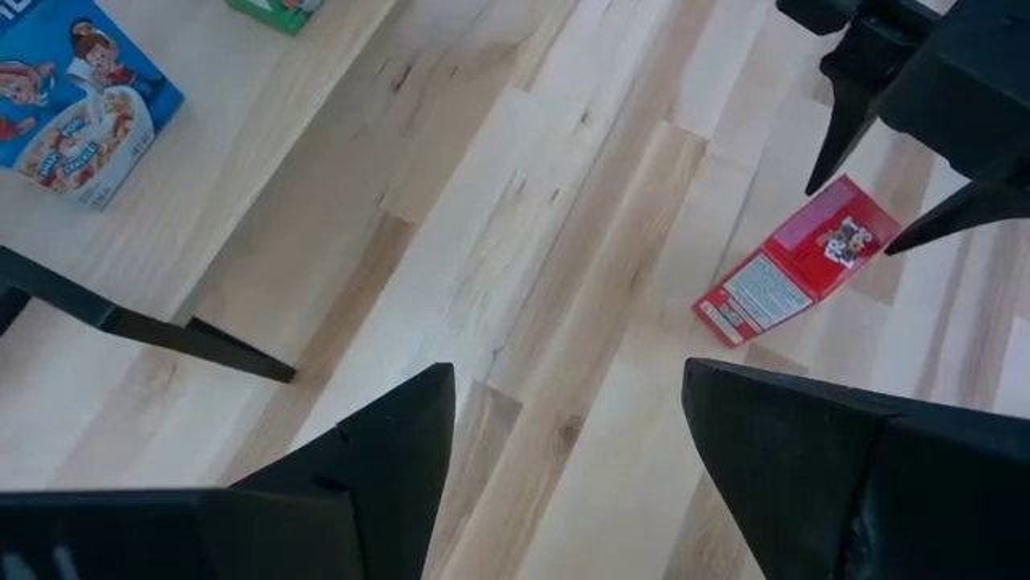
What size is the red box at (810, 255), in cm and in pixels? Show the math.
Physical size ≈ 13.2 cm
Edge pixels: (719, 337), (873, 200)
Size in pixels = √((873 − 719)² + (337 − 200)²) = 206 px
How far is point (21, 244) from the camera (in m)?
0.233
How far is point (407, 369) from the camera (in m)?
0.375
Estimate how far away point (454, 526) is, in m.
0.347
